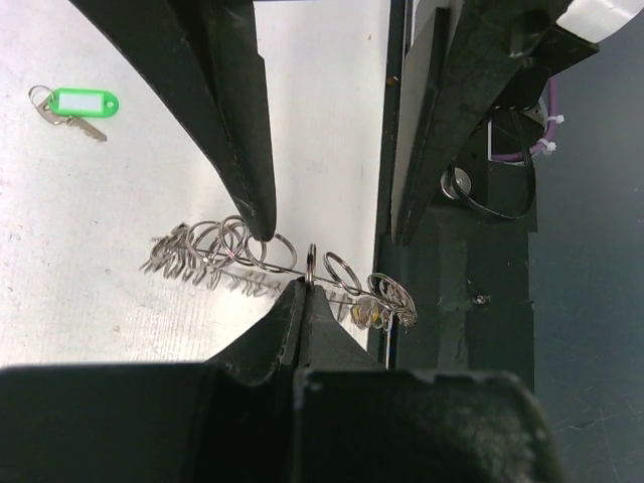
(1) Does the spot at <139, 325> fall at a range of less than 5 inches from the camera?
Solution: no
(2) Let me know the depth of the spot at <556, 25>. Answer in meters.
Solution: ~0.22 meters
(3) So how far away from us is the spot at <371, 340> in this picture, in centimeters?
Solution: ~33 centimeters
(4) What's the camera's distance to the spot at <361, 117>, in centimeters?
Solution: ~36 centimeters
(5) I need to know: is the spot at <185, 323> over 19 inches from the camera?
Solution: no
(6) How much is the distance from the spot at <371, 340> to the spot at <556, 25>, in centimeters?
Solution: ~25 centimeters
